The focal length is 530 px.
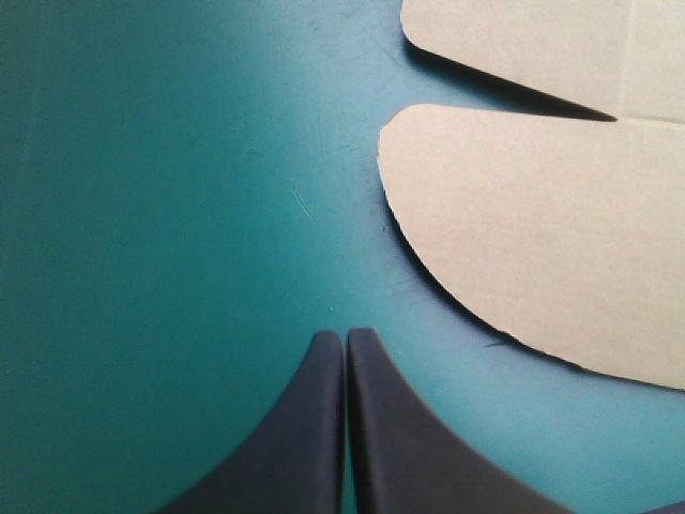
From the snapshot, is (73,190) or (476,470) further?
(73,190)

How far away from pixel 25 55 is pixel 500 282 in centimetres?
25.2

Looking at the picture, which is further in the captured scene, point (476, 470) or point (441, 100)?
point (441, 100)

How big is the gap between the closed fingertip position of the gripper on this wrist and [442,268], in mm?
93

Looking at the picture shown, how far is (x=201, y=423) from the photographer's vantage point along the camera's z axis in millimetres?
201

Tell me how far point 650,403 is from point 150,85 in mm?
243

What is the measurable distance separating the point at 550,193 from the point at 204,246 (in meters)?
0.14

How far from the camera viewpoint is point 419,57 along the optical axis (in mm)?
237

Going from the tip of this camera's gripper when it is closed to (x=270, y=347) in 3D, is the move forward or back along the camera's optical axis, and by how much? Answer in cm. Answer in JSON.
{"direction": "forward", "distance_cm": 8.6}

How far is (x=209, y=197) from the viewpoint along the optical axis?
0.23 metres

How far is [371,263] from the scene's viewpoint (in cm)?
21.1

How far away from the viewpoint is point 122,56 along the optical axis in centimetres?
25.8

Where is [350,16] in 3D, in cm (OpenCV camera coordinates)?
(0.6, -10.0, 24.9)

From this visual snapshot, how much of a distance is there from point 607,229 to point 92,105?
0.23m

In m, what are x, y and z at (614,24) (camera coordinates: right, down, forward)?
(0.115, -0.086, 0.223)

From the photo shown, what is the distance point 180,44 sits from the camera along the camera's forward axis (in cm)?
25.6

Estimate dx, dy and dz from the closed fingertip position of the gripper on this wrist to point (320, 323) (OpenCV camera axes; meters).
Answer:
(-0.008, 0.005, 0.086)

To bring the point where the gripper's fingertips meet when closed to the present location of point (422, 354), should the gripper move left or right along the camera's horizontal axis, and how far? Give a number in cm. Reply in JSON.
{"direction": "right", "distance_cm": 3.0}

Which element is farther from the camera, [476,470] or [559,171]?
[559,171]

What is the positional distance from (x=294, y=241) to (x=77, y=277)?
94 millimetres

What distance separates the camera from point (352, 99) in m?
0.23

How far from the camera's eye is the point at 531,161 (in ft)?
0.69

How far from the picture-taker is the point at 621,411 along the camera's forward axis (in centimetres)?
18.4

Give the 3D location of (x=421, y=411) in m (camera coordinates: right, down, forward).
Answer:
(0.013, 0.028, 0.083)

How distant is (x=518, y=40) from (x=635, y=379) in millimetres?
141
